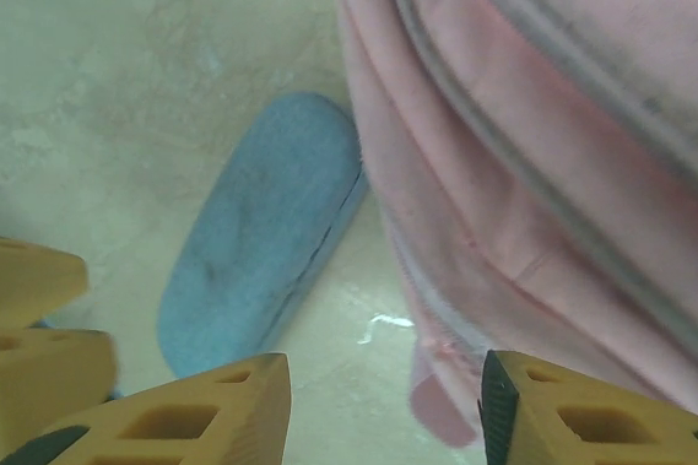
Give the straight-line distance between the pouch located at (259, 241) and the tool tip.
=> approx. 15.0 centimetres
